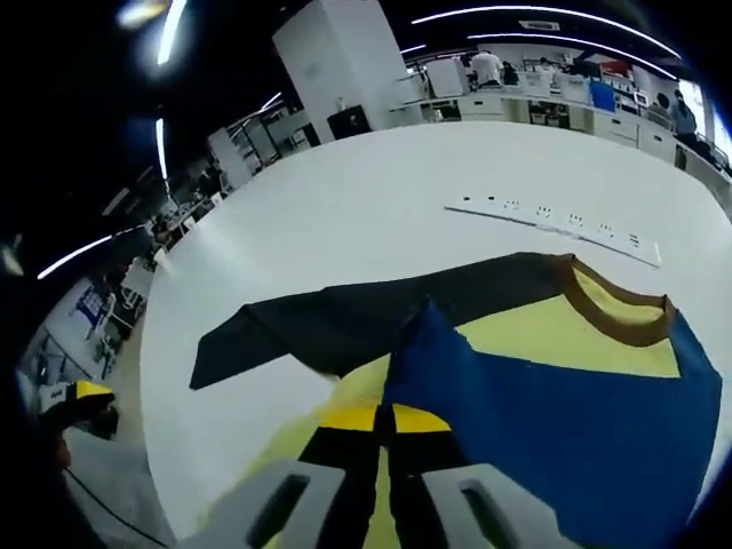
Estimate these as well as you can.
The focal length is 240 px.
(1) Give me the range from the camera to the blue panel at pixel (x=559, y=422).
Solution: Somewhere near 0.097 metres.
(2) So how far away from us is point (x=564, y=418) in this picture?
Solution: Maybe 0.097 metres.
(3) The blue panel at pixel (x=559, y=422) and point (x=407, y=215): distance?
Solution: Roughly 0.284 metres.
